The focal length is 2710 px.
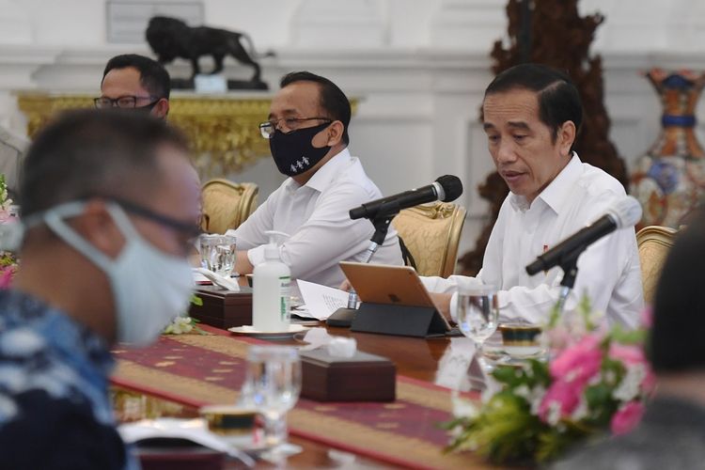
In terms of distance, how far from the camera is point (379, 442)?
3.94 metres

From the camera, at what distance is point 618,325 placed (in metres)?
3.34

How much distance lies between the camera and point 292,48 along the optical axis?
48.2ft

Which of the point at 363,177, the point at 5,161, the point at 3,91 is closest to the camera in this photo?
the point at 363,177

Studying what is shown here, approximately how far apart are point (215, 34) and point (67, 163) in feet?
35.2

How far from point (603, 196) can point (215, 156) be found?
7.61 m

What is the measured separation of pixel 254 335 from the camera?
610cm

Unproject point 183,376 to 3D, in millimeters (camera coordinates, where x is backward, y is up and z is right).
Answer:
(-5012, -262, -313)

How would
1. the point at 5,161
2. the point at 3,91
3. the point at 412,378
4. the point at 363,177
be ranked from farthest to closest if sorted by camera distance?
the point at 3,91 > the point at 5,161 > the point at 363,177 > the point at 412,378

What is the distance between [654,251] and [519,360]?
1866 mm

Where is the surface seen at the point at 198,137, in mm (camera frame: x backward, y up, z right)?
(-13805, 496, -784)

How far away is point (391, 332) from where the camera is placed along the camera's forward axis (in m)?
6.05

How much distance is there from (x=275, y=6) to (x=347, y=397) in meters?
10.6

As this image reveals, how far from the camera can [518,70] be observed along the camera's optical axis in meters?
6.98

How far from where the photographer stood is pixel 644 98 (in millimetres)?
15891

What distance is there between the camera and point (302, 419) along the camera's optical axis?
4234mm

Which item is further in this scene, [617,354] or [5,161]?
[5,161]

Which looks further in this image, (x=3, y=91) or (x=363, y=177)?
(x=3, y=91)

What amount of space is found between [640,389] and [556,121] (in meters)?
3.70

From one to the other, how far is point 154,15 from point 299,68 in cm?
87

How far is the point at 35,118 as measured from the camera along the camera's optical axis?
13687 mm

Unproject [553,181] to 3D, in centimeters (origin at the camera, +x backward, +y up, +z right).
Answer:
(-687, 13, 51)
